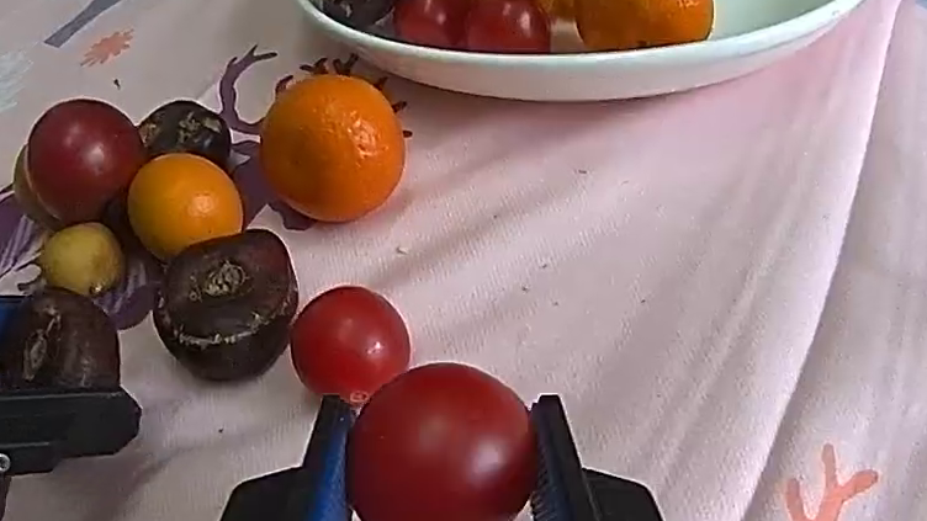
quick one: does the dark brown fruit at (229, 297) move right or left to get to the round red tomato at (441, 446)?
right
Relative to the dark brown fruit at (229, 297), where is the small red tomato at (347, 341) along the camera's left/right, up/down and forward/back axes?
3.5cm right, 0.8cm down, 2.2cm back
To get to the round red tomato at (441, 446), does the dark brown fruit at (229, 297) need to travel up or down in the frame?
down
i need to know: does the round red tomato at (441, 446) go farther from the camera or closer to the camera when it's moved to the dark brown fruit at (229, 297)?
farther
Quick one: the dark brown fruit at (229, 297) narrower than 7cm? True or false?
true
